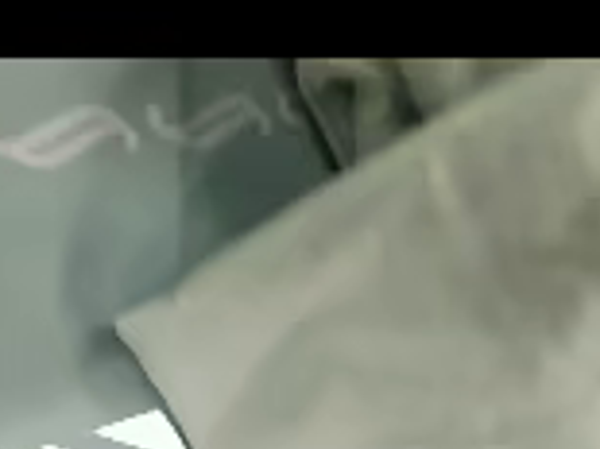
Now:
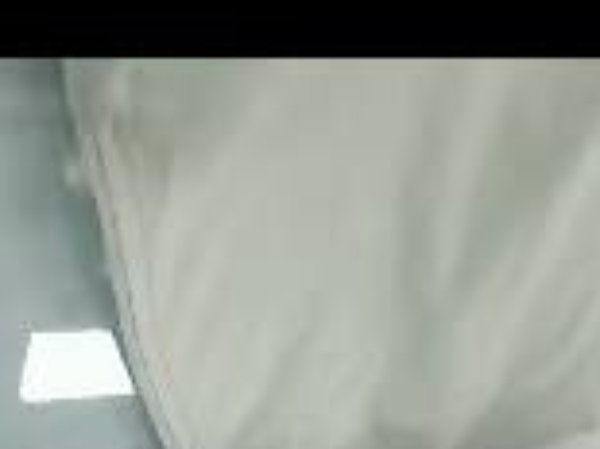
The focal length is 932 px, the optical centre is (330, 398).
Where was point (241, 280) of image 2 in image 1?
out of view
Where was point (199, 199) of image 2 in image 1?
out of view
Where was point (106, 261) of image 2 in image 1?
out of view
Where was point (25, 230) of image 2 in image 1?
out of view
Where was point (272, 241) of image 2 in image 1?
out of view
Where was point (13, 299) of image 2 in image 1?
out of view
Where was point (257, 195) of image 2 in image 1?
out of view
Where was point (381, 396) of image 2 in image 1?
out of view
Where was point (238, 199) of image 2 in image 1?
out of view
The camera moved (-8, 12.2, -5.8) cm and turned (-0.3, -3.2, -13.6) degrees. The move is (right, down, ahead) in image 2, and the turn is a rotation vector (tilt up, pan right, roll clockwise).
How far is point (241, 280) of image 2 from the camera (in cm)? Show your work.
Same point in image 1: out of view, so can't triangulate
Depth ≈ 26.3 cm
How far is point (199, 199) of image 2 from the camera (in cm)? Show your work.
Same point in image 1: out of view, so can't triangulate
Depth ≈ 24.0 cm
